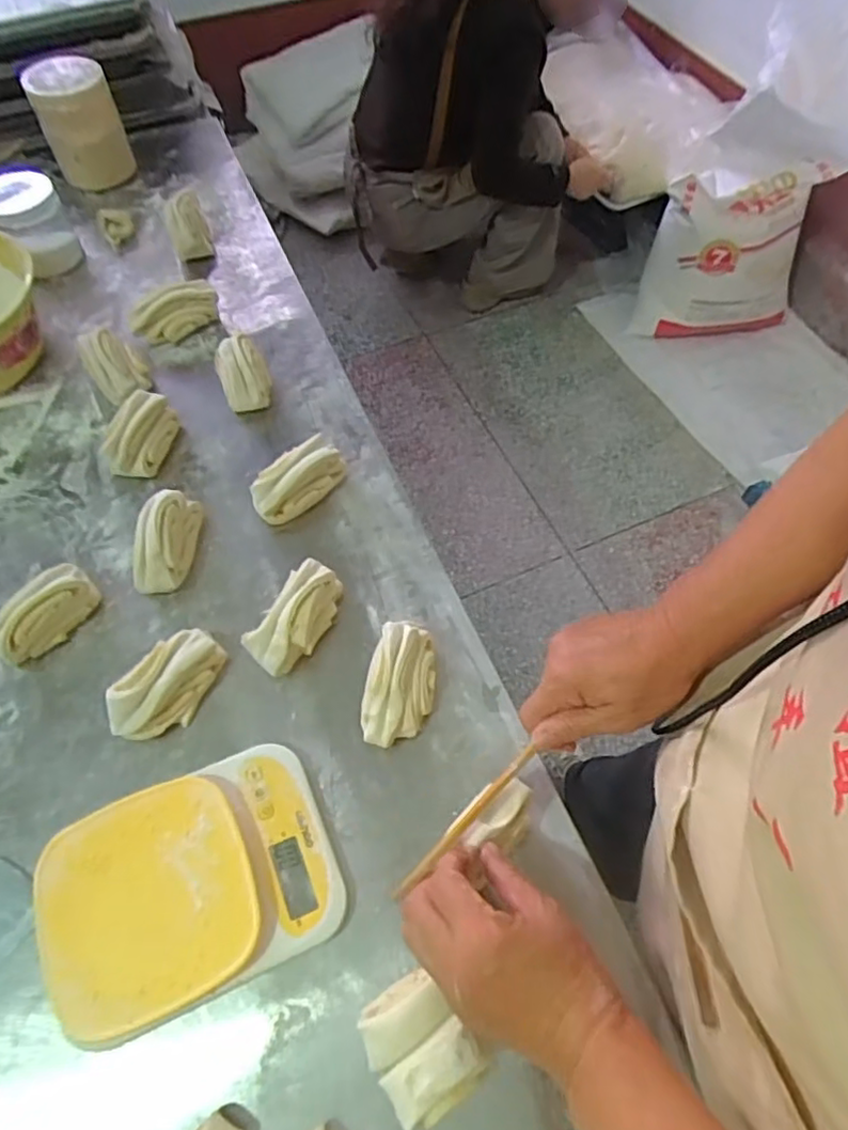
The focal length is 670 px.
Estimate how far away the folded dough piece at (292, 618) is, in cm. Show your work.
Endpoints: (333, 571), (261, 666)
True size: about 10.3 cm
Size in pixels = sqrt((333 - 261)^2 + (666 - 571)^2) = 119 px
Distance = focal length * true size / size in pixels = 670 * 10.3 / 119 = 58.0 cm
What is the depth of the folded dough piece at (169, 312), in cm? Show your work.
Endpoints: (133, 335), (214, 290)
True size: about 10.5 cm
Size in pixels = sqrt((214 - 133)^2 + (335 - 290)^2) = 93 px
Distance = focal length * true size / size in pixels = 670 * 10.5 / 93 = 75.6 cm
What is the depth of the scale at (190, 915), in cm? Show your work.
Endpoints: (39, 959), (326, 829)
True size: about 22.6 cm
Size in pixels = sqrt((326 - 39)^2 + (959 - 829)^2) = 315 px
Distance = focal length * true size / size in pixels = 670 * 22.6 / 315 = 48.1 cm
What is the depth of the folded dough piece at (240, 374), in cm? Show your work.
Endpoints: (231, 334), (258, 411)
True size: about 8.8 cm
Size in pixels = sqrt((258 - 231)^2 + (411 - 334)^2) = 82 px
Distance = focal length * true size / size in pixels = 670 * 8.8 / 82 = 71.9 cm
